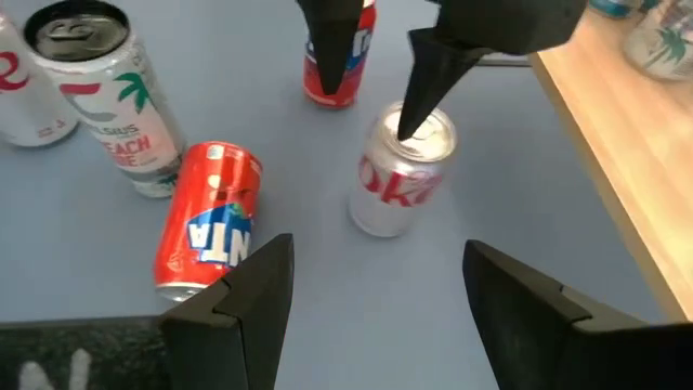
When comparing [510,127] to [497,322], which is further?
[510,127]

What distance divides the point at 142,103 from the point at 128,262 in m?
0.137

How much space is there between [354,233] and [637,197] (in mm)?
210

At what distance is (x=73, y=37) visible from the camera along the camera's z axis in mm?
198

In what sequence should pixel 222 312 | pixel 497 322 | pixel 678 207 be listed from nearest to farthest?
pixel 222 312, pixel 497 322, pixel 678 207

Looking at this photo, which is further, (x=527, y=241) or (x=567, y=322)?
(x=527, y=241)

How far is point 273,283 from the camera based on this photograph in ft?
0.258

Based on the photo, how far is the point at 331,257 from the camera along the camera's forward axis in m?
0.315

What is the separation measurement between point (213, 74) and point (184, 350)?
42.4 cm

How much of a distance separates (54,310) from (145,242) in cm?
7.6

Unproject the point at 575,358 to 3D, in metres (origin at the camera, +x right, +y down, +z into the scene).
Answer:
(0.040, 0.029, 0.062)

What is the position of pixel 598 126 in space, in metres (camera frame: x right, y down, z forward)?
(0.166, -0.048, 0.233)

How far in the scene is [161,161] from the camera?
0.281 meters

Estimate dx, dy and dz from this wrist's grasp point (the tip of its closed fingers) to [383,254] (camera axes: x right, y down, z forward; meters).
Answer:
(0.020, 0.033, 0.214)

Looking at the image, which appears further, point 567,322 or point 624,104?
point 624,104

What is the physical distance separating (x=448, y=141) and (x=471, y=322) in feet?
0.525

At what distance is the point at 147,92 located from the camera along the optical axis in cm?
23.2

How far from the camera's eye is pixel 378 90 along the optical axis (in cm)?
43.2

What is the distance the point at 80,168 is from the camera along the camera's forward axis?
12.74 inches

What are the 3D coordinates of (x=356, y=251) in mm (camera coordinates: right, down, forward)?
(5, 49, 320)

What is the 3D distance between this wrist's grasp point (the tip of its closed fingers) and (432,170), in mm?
148

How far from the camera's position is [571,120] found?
0.240 metres

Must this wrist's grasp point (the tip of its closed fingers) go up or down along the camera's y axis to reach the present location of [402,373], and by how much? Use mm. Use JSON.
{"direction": "down", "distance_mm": 119}

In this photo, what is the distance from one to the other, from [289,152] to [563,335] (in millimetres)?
328

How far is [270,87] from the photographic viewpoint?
41.0cm

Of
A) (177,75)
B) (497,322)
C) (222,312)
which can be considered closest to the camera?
(222,312)

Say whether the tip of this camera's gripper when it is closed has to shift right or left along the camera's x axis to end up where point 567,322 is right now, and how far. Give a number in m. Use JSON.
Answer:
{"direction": "right", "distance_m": 0.029}
